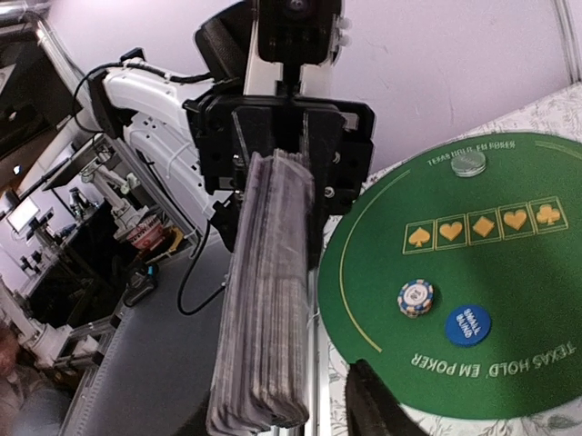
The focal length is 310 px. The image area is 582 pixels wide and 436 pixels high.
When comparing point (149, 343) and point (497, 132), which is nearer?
point (497, 132)

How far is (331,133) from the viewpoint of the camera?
0.467 ft

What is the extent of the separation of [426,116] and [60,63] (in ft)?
2.736

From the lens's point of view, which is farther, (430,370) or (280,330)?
(430,370)

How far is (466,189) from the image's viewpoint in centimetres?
41.3

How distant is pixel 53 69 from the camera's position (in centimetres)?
55.3

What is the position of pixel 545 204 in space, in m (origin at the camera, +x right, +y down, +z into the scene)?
(0.325, -0.014, 0.307)

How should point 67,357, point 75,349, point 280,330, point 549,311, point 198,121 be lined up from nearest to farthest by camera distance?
1. point 280,330
2. point 198,121
3. point 549,311
4. point 67,357
5. point 75,349

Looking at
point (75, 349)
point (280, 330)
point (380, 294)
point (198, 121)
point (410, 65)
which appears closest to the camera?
point (280, 330)

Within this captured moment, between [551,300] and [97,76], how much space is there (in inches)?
23.32

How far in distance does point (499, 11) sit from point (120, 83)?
68.7 centimetres

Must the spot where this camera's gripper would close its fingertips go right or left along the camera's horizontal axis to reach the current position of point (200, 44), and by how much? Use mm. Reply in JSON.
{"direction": "left", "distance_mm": 77}

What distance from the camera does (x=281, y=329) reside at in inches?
2.64

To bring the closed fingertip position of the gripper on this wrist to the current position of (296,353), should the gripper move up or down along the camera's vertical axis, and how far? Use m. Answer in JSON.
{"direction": "up", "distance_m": 0.022}

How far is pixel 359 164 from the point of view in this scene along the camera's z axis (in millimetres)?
182

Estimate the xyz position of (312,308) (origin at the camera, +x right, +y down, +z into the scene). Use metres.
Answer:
(0.027, 0.125, 0.409)

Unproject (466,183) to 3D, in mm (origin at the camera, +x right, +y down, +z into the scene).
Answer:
(268, -51, 426)

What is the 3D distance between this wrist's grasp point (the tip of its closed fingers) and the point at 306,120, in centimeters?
11.1

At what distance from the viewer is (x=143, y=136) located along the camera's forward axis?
0.408 meters

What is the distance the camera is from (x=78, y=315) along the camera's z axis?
2.669 meters

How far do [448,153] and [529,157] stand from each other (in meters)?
0.154

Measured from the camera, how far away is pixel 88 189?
325.1 cm

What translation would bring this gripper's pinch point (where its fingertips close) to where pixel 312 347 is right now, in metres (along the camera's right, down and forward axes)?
(0.023, 0.109, 0.265)

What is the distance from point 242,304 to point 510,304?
12.01 inches

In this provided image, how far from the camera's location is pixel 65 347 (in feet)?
2.279

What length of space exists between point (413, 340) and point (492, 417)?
0.395 ft

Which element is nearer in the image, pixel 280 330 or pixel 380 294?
pixel 280 330
